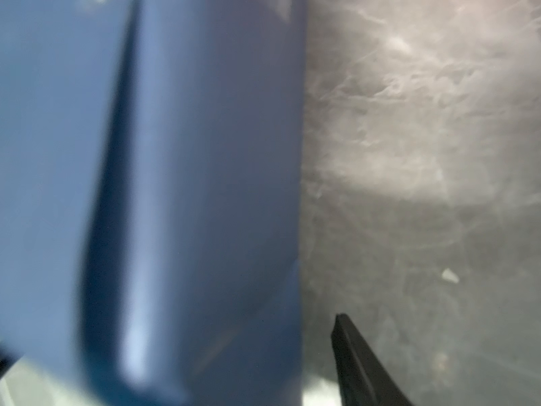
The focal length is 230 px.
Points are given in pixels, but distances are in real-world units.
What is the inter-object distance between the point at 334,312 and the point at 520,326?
0.224 ft

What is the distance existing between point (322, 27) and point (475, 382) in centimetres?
15.4

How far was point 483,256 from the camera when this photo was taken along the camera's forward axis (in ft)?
0.272

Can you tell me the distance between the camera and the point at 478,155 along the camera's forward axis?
82mm

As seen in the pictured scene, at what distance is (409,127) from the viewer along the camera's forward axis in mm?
91

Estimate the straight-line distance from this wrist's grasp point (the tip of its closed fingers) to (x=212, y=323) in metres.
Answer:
0.029

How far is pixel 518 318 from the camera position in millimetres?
79

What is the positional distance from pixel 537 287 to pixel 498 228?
0.076ft

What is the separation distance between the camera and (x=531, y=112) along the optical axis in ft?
0.250

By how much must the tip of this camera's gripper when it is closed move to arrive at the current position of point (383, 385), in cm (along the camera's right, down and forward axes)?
(2.5, -0.2, -3.6)

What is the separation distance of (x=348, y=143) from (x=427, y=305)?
0.234 ft

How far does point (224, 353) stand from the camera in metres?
0.075

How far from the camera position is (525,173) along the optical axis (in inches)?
3.05

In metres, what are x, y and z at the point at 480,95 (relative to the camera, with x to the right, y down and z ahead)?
(0.082, -0.039, 0.081)

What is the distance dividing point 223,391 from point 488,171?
12.4cm

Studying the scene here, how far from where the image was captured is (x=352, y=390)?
0.072 metres

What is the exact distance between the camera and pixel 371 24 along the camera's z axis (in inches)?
3.73

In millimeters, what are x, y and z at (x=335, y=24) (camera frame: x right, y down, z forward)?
(30, -77, 100)

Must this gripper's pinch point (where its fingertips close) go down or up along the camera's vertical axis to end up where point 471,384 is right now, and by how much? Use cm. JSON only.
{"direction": "down", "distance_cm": 2.0}

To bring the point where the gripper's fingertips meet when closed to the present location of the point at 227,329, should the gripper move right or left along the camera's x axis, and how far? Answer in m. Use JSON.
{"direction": "left", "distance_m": 0.020}

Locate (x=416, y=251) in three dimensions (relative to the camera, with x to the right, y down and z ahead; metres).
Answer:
(0.061, 0.019, 0.091)

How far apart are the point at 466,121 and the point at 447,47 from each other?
2.9cm
